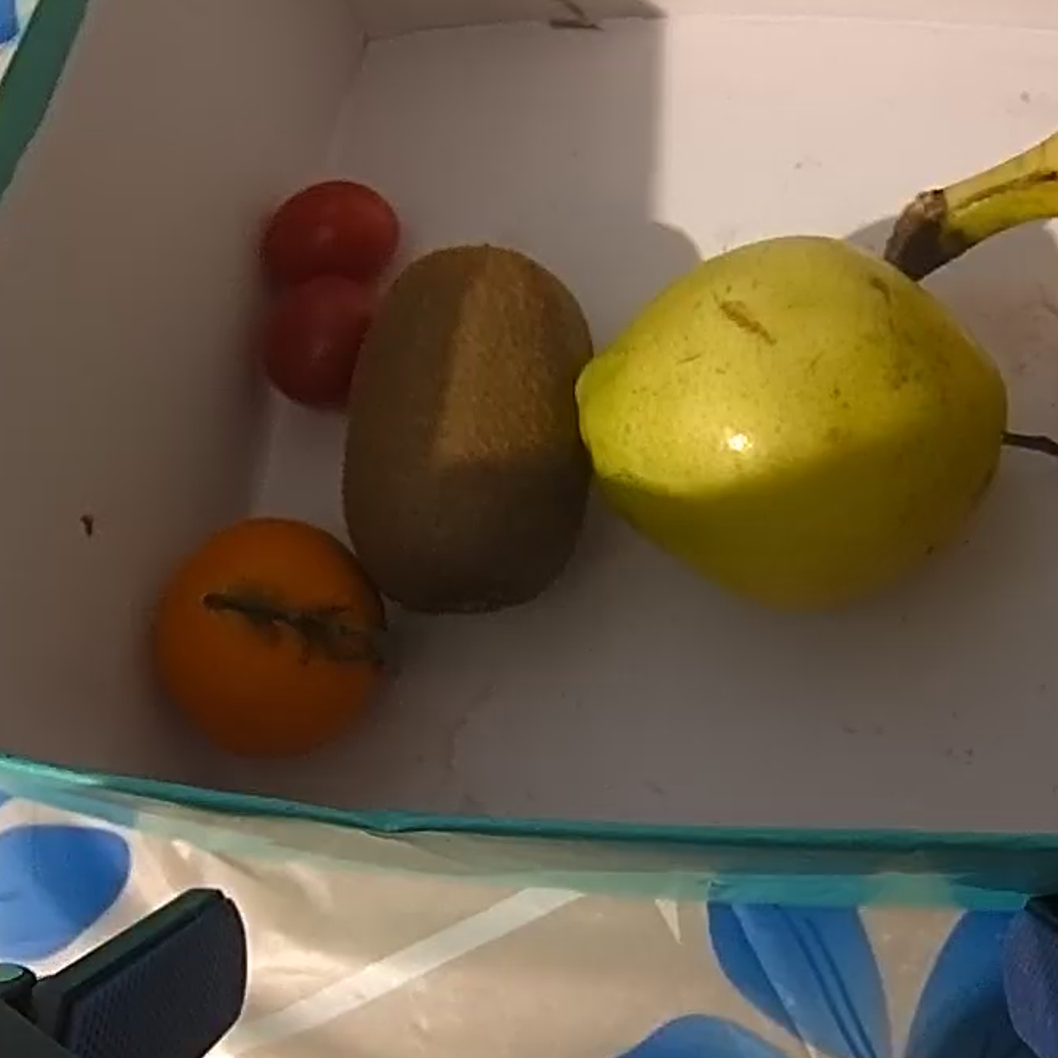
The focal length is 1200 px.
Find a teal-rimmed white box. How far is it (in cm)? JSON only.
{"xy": [29, 771], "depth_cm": 12.0}
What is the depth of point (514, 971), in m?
0.209
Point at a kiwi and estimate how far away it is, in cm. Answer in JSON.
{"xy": [469, 428], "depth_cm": 19.7}
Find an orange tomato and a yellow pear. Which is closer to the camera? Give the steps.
Orange tomato: at (268, 637), depth ~ 19.1 cm
Yellow pear: at (792, 422), depth ~ 17.1 cm
Compare the depths: 17.1 < 19.1
Closer: yellow pear
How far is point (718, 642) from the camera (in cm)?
21.8
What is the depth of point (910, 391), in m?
0.175
